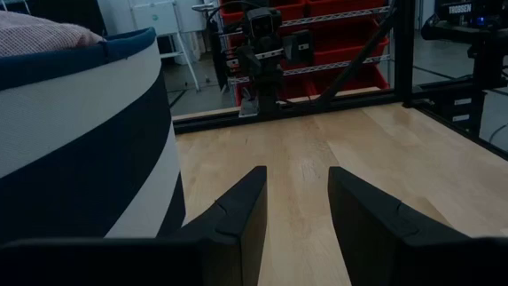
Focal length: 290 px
Q1. For the fingers to point straight at the pink garment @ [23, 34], how much horizontal and vertical travel is needed in inches?
A1. Left 4.3 inches, up 2.1 inches.

Q2. Is the gripper going to be short of the pink garment even after moving 2 inches in the direction it points? True or false?
A2. False.

